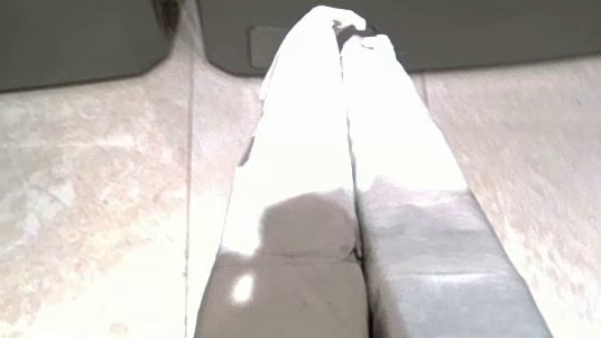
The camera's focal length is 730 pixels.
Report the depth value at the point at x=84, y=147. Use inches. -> 40.5 inches
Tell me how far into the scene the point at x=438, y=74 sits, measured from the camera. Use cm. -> 108.9 centimeters
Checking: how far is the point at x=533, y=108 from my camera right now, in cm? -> 107.9 centimeters
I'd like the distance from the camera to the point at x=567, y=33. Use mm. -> 1018 millimeters
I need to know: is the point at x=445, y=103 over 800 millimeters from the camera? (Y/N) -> Y
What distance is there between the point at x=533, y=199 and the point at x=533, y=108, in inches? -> 5.5 inches
